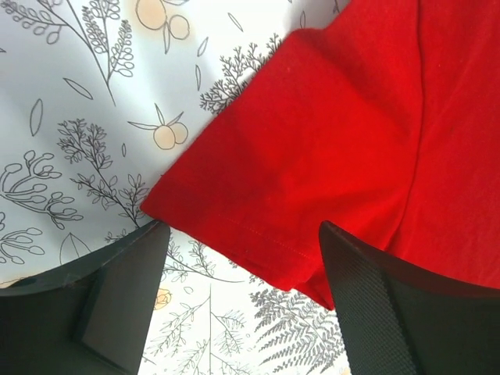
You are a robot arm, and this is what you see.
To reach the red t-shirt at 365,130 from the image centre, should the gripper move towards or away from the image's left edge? away from
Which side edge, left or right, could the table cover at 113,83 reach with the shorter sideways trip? left
